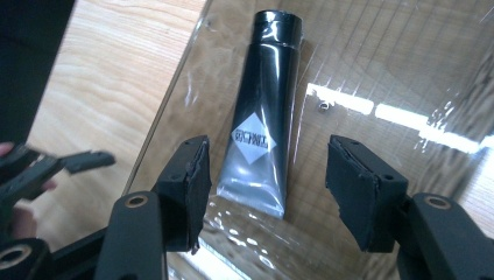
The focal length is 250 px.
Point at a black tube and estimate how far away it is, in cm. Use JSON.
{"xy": [263, 105], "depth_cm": 18.0}
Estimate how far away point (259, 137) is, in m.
0.184
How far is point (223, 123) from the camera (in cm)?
22.6
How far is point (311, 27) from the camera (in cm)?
20.0
